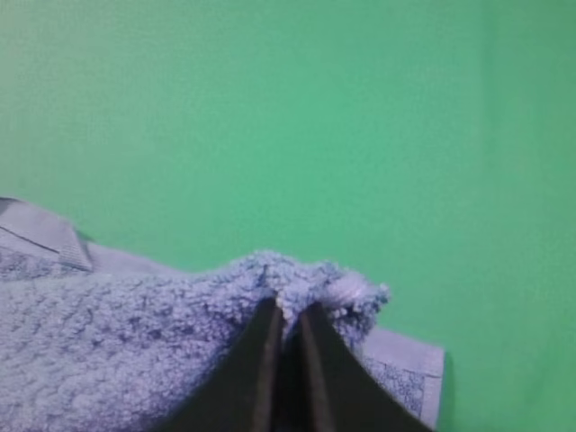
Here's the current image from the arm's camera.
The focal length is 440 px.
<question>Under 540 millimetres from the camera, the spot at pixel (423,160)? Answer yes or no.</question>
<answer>yes</answer>
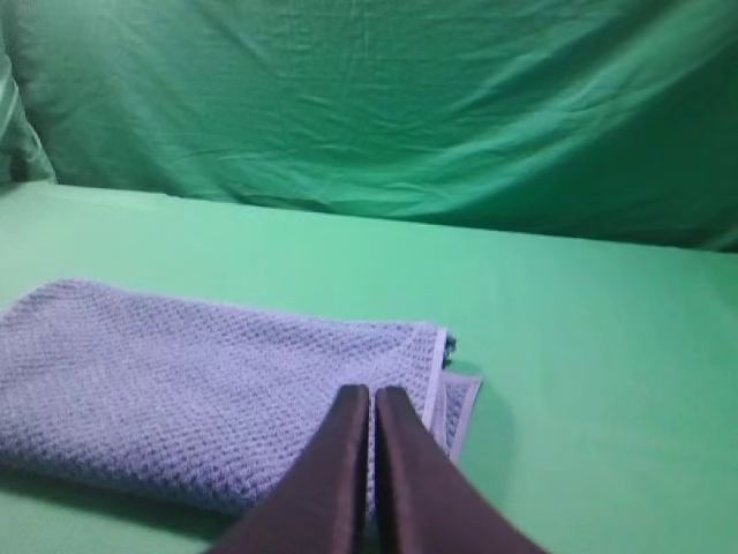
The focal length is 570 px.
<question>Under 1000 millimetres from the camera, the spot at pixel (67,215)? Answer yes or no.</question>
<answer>yes</answer>
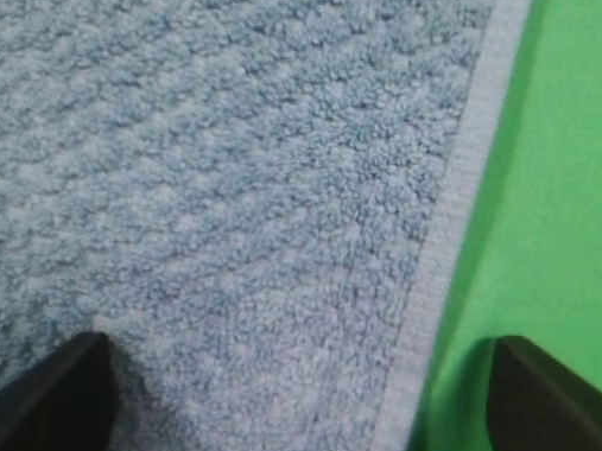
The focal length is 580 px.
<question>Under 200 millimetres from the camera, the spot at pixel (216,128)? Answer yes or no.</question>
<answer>yes</answer>
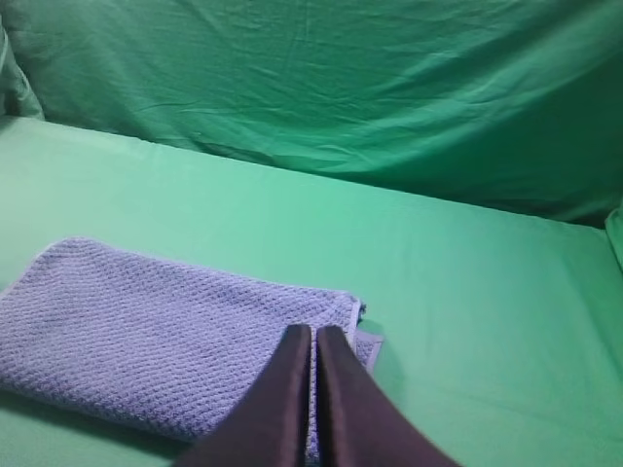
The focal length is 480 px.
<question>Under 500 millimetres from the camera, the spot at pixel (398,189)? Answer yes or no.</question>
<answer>no</answer>
